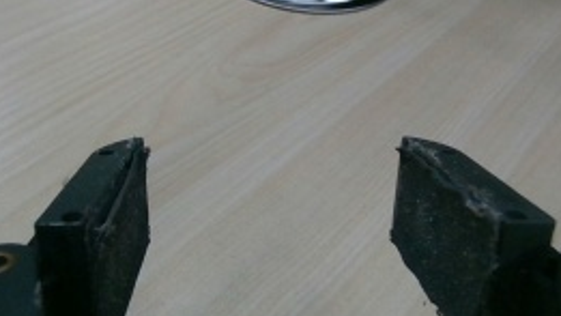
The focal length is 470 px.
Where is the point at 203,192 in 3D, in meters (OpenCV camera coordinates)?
(-0.035, 0.015, 0.207)

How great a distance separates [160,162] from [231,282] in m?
0.068

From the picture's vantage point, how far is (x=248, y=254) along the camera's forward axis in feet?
0.625

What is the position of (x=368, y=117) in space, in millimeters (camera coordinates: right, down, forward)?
(46, -22, 254)

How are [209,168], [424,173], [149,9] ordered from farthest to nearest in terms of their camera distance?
[149,9] → [209,168] → [424,173]

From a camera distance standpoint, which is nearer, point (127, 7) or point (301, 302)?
point (301, 302)

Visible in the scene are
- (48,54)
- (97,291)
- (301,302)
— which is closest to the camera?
(97,291)

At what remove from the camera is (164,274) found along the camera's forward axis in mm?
179

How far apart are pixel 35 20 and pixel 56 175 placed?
0.425 ft

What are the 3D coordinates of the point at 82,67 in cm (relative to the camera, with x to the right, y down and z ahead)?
(-11.2, -5.1, 25.1)

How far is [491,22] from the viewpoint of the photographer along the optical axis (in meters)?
0.335

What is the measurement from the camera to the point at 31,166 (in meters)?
0.203

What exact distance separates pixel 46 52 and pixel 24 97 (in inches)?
1.55

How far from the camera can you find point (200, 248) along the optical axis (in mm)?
189

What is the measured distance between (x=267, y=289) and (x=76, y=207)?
123 mm

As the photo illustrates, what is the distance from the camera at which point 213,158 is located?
0.725 feet

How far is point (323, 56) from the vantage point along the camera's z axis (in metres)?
0.285

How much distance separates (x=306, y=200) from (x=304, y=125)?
1.88 inches

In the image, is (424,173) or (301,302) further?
(301,302)

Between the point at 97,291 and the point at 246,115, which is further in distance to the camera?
the point at 246,115

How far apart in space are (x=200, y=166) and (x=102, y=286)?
14.8 centimetres

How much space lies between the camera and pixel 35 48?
0.256m

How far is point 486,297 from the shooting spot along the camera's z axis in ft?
0.249
